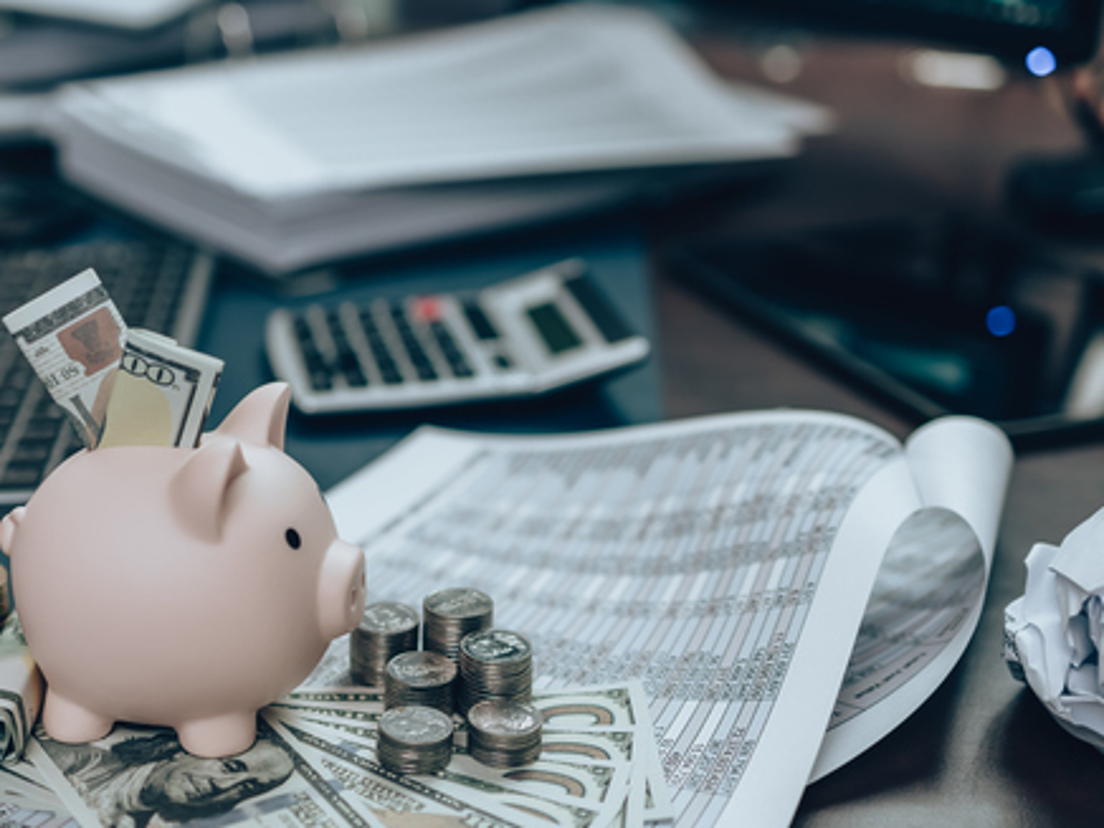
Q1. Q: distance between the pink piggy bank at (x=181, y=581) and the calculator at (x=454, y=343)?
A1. roughly 35.8 cm

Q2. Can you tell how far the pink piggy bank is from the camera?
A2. Maybe 62.4 cm.

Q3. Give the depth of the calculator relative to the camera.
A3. Depth: 95.7 cm.

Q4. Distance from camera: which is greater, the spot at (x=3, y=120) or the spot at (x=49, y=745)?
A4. The spot at (x=3, y=120) is further away.

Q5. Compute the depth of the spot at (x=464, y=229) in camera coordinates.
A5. I'd estimate 116.1 cm.

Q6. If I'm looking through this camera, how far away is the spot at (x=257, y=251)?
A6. The camera is 109.5 cm from the spot at (x=257, y=251).

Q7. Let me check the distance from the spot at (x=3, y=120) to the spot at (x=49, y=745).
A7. They're about 74.2 cm apart.

